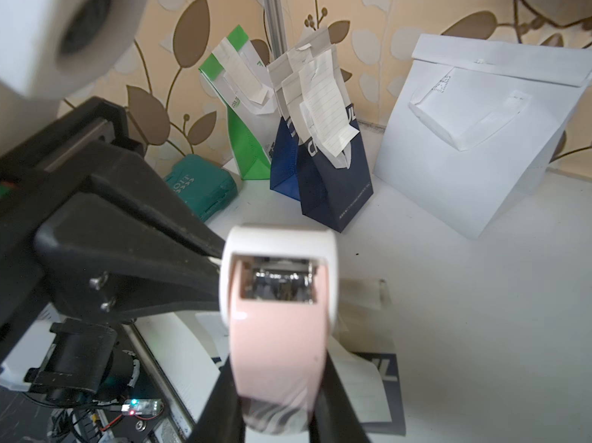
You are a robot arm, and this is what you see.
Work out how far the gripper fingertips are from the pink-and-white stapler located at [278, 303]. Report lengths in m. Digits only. 0.042
